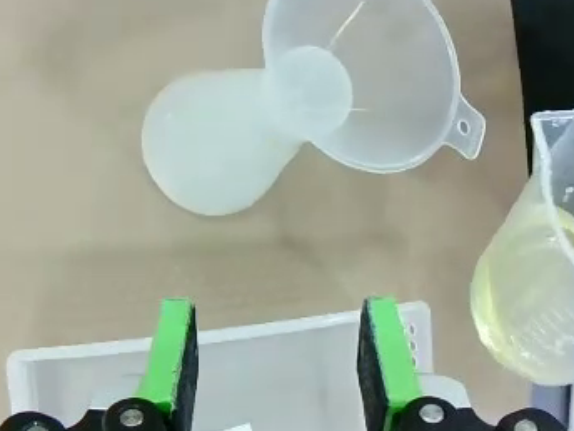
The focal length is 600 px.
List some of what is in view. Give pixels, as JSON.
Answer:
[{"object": "solution", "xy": [536, 316]}]

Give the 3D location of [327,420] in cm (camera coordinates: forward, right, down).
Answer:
(46.7, 3.4, 16.4)

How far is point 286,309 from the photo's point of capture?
45.7cm

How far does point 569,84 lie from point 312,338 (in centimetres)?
34.8

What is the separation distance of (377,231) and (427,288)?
0.236 ft

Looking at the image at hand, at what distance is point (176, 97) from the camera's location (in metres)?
0.415

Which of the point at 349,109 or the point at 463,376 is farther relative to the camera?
the point at 463,376

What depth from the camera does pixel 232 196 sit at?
1.385ft

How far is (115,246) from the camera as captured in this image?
1.327ft

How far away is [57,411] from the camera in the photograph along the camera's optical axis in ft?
1.239

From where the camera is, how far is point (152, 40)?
42.4cm

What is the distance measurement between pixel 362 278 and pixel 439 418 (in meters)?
0.380

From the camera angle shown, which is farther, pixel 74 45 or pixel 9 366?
pixel 74 45

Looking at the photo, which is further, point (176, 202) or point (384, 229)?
point (384, 229)

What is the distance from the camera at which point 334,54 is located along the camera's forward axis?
0.293 metres

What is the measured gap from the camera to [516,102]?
0.580m

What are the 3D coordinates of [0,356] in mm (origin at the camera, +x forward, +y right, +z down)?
(365, -189, 96)

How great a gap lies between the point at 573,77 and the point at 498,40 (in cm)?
8.8
